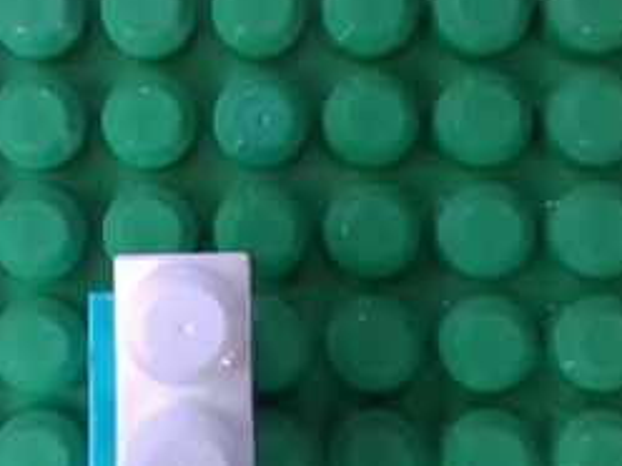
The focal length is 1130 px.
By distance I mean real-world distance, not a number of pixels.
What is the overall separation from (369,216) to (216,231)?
43mm

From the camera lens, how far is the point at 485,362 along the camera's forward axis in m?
0.323

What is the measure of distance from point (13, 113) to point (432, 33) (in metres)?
0.122

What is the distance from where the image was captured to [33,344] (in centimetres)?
31.0

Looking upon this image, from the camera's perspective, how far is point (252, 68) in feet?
1.068

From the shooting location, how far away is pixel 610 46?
1.076ft

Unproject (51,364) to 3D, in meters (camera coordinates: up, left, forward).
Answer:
(-0.037, 0.072, 0.309)

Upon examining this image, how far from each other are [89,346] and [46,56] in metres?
0.083

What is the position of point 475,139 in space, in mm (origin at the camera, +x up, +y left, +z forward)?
(26, -46, 324)

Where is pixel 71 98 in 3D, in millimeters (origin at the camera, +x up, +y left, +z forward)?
(38, 68, 316)

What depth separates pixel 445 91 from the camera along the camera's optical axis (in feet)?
1.064

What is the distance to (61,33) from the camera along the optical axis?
12.35 inches

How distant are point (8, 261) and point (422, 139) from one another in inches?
4.85

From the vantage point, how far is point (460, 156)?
32.4cm

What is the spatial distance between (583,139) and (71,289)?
15.0 centimetres

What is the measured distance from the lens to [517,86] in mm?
332

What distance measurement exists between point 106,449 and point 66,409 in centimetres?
3.4

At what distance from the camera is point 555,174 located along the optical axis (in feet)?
1.093
